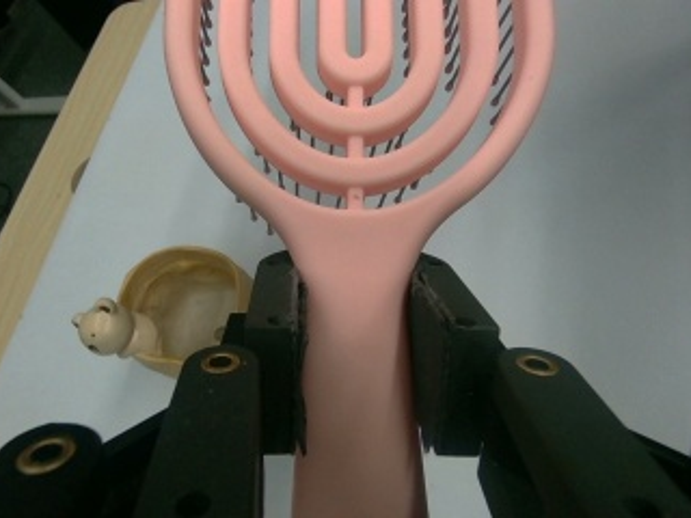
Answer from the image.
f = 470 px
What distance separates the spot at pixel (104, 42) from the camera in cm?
The depth is 52.6 centimetres.

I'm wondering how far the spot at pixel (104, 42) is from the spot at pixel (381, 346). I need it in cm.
Best guess: 59.9 centimetres.

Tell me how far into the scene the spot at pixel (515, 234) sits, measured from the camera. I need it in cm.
Roughly 29.9 centimetres.

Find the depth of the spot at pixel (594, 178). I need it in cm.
Roughly 30.3 centimetres.

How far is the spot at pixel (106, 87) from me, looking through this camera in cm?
The camera is 48.8 centimetres from the spot at pixel (106, 87).

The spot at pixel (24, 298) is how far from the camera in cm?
Maybe 39.6 centimetres.

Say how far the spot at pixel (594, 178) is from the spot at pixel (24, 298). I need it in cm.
That's roughly 46.0 centimetres.

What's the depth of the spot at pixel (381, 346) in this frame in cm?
Estimated at 7.9 centimetres.

